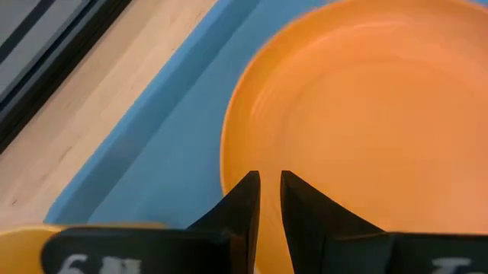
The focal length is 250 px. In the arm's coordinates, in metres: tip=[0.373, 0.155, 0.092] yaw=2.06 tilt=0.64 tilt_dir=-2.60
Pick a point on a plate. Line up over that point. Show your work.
Plate: pixel (358, 109)
Where the gripper would land: (264, 195)
Gap right in the picture ≈ 0.081 m
Gap up in the picture ≈ 0.069 m
Picture right, in the arm's axes = (cos(yaw), sin(yaw)) = (cos(2.06), sin(2.06)) = (-0.470, 0.883)
Picture up, in the arm's axes = (-sin(yaw), cos(yaw)) = (-0.883, -0.470)
Move = gap right × picture right + gap up × picture up = 0.081 × (-0.470, 0.883) + 0.069 × (-0.883, -0.470) = (-0.099, 0.039) m
Target = tip + move = (0.373, 0.155) + (-0.099, 0.039) = (0.274, 0.194) m
Length of the move = √((-0.099)² + 0.039²) = 0.106 m
Lined up before the move (within 0.02 m)? 0.106 ≥ 0.02, so no
